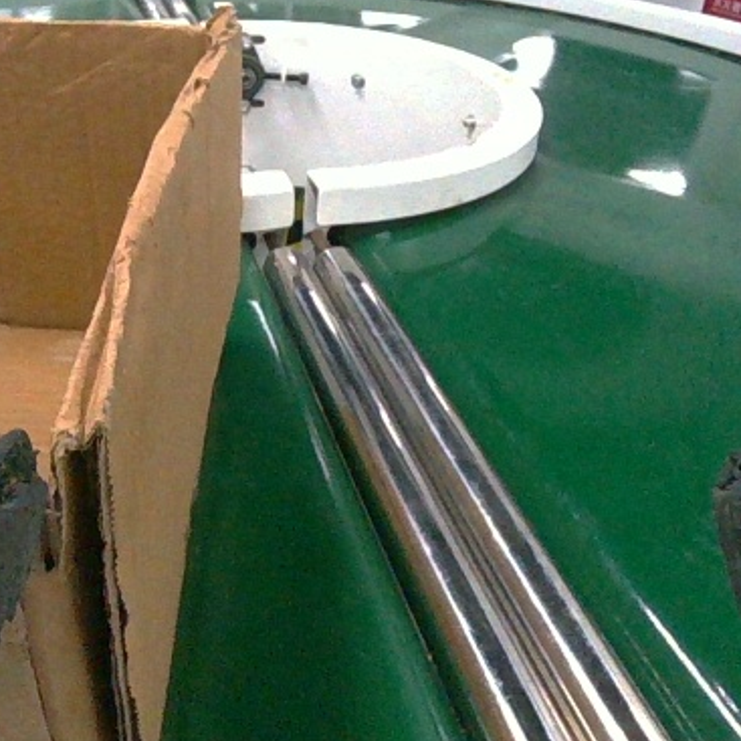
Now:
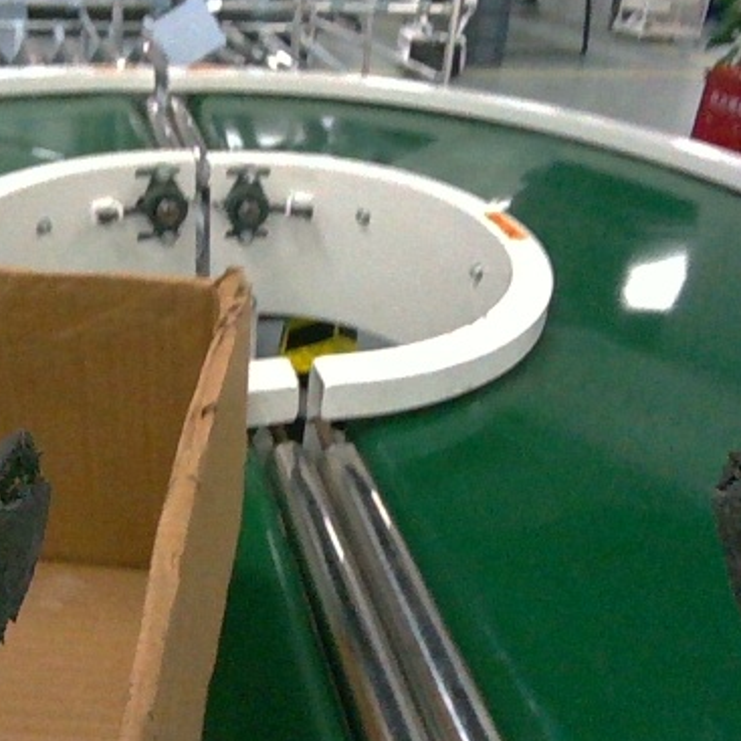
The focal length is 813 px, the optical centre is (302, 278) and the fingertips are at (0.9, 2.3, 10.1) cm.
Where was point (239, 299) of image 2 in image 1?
[229, 30]
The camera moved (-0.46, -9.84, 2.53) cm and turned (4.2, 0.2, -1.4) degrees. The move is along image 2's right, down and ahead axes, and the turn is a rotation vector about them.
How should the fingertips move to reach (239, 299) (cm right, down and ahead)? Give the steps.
Same point in image 1: (229, 30)
Lens distortion: small
Corrected for the turn = (229, 30) rotated by (-4.2, -0.2, 1.4) degrees = (233, 92)
Parallax in y = 92 - 299 = -207 px
Pixels from centre = 92 - 278 = -186 px
Depth = (focal length * move down - pixels from centre * move ahead) / parallax = (813 * (-9.84) - (-186) * 2.53) / (-207) = (-7999.92 - (-470.58)) / (-207) = -7529.34 / (-207) = 36.4 cm
Right of the camera = (x - centre x) * depth / focal length = (239 - 302) * 36.4 / 813 = -2.8 cm
Down from the camera = (y - centre y) * depth / focal length = (299 - 278) * 36.4 / 813 = 0.9 cm
From the fingertips = (right, down, depth) - fingertips = (-2.8, 0.9, 36.4) - (0.9, 2.3, 10.1) = (-3.7, -1.4, 26.3) cm
If I closed now, would that point be between the fingertips? no
